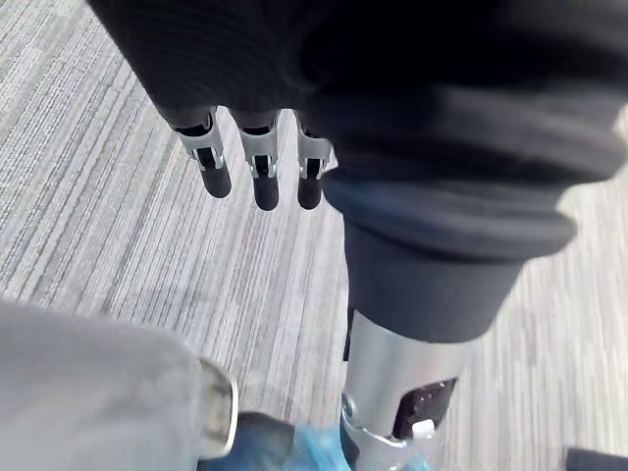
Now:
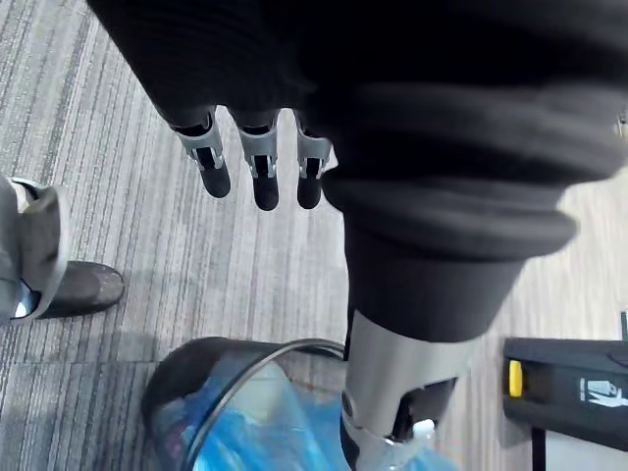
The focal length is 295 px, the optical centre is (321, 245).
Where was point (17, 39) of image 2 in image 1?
[121, 145]
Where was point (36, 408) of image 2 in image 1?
out of view
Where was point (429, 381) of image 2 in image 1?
on the gripper
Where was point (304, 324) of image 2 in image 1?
hidden
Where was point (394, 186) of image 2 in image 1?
on the gripper
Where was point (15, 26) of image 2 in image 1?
[120, 134]
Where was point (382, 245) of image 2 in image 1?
on the gripper
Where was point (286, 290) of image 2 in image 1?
[330, 384]
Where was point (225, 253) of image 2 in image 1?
[273, 341]
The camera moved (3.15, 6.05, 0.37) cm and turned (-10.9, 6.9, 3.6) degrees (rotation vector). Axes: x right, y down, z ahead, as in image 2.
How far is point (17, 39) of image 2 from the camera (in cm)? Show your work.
In image 1: (121, 145)
Lens distortion: too large to triangulate
Depth: about 39.1 cm
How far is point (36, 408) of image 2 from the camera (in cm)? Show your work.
In image 1: out of view, so can't triangulate
Depth: about 36.6 cm
